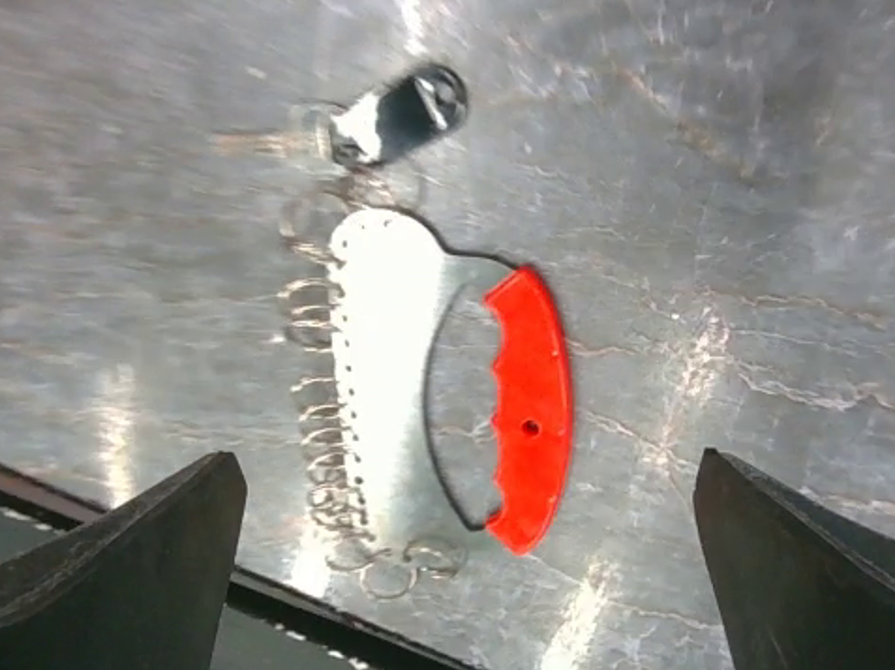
> Where is the small matte black oblong fob left-right relative to the gripper fingers, and how far? Reply in plain English.
Looks like 21 millimeters left.
> Along the approach axis only, how far from the fingertips to the small matte black oblong fob? Reply in plain English.
Still 150 millimeters.
